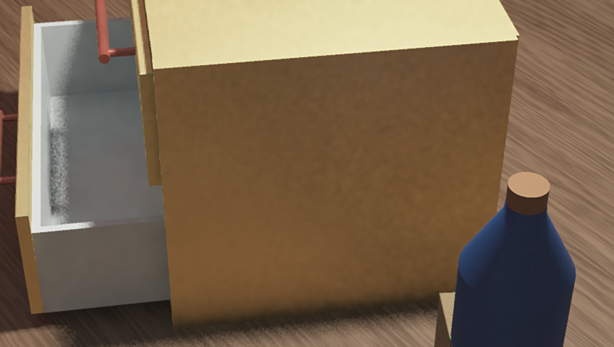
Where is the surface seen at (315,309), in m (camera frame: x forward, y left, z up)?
(1.243, -0.008, -0.134)

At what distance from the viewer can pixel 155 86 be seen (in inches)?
41.65

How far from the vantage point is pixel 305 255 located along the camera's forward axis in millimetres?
1198

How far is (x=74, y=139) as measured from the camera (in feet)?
4.743

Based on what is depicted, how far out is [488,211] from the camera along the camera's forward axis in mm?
1203

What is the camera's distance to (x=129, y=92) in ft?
5.002

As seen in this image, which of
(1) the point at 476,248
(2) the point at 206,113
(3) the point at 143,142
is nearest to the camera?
(1) the point at 476,248

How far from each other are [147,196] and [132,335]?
0.195 metres

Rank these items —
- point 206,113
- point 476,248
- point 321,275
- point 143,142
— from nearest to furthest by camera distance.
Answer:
point 476,248
point 206,113
point 321,275
point 143,142

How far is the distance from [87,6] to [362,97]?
29.07 inches

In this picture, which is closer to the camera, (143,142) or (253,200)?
(253,200)

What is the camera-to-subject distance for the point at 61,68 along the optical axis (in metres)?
1.495

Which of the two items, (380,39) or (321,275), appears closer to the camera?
(380,39)

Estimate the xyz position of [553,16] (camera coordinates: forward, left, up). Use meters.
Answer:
(1.718, -0.335, 0.214)

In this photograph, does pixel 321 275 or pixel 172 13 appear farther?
pixel 321 275

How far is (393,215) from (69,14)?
0.708 meters

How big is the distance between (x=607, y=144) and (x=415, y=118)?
1.440 feet

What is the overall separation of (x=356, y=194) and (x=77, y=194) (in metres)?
0.356

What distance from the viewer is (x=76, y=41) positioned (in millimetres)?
1477

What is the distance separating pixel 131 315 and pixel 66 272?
0.281 feet

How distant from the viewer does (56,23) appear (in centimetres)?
146.4

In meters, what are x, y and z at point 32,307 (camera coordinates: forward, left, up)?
(1.212, 0.263, -0.129)

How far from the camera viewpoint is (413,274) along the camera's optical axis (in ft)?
4.055
